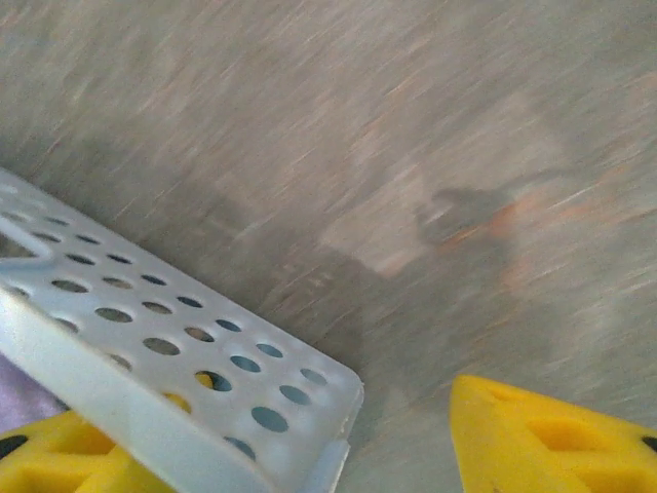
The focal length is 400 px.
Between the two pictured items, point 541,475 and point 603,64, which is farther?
point 603,64

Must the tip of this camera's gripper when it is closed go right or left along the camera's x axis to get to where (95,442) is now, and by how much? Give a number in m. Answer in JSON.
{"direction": "left", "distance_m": 0.041}

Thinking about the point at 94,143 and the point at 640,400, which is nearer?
the point at 640,400

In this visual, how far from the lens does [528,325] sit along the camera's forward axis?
115 mm

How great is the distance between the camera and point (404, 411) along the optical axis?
126mm

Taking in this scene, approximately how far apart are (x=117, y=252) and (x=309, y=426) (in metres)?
0.09

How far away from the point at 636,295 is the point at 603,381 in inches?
1.00

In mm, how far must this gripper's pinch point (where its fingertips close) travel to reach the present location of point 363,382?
39

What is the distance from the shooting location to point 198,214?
0.15 metres

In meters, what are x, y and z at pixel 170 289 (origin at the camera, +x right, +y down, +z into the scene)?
(-0.047, 0.013, 0.117)

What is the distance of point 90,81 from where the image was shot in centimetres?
15.8

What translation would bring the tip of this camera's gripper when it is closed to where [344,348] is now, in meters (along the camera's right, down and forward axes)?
(0.003, -0.001, 0.038)

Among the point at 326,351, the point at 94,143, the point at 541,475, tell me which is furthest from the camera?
the point at 94,143

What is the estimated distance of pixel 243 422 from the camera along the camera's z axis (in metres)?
0.07

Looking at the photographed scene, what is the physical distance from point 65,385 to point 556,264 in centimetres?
11.7

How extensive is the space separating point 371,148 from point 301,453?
3.51 inches

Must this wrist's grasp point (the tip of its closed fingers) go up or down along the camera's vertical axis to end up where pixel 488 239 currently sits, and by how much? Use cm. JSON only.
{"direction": "up", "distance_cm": 3.6}

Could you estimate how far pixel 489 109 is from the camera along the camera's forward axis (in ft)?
0.38

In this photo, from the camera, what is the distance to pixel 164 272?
0.430 feet

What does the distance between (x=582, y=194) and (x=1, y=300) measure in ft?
0.44

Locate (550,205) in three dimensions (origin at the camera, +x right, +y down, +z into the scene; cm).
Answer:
(6.1, -1.0, 11.1)

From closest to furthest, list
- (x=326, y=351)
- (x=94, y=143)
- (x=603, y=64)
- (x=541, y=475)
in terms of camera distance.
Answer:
(x=541, y=475) → (x=603, y=64) → (x=326, y=351) → (x=94, y=143)

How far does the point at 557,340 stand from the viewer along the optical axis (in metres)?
0.11

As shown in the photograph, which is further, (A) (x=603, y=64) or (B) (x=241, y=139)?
(B) (x=241, y=139)

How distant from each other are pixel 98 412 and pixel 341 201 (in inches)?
3.45

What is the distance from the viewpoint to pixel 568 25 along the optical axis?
0.11 meters

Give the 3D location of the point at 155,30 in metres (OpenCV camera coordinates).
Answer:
(-0.066, -0.079, 0.148)
